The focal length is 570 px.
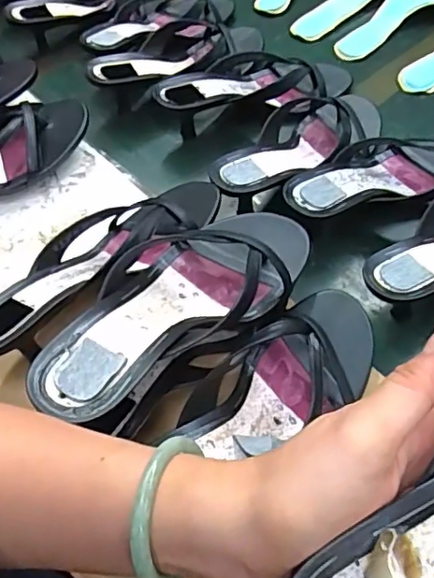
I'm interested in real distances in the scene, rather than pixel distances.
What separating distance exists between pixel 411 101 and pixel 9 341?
52.7 centimetres

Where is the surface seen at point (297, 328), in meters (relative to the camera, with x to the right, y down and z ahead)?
(0.058, 0.028, 0.408)

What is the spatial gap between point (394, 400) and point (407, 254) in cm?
28.1

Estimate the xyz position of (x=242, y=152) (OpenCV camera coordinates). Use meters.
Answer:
(0.025, -0.133, 0.546)

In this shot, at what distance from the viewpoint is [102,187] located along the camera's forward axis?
22.69 inches

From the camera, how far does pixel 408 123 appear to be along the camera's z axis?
0.633 m

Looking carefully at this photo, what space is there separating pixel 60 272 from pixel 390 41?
0.541 metres

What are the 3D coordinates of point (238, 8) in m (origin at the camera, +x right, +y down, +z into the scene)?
(0.030, -0.402, 0.791)

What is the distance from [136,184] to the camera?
587 mm

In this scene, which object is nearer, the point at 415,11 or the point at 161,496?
the point at 161,496

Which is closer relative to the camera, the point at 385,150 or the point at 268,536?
the point at 268,536

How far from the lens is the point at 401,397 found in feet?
0.687

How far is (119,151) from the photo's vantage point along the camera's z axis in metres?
0.629

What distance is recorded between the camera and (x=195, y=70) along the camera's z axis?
0.625m

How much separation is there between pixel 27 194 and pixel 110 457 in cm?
38.8

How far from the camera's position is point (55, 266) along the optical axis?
1.549 feet

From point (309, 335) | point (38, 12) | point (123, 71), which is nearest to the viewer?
point (309, 335)

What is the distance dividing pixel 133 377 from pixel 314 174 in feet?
0.935

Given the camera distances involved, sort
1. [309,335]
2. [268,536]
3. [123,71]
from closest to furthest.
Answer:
[268,536]
[309,335]
[123,71]

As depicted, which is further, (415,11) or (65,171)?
(415,11)

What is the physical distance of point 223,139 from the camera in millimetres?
621

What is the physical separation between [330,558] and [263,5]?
772 millimetres

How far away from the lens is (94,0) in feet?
2.651
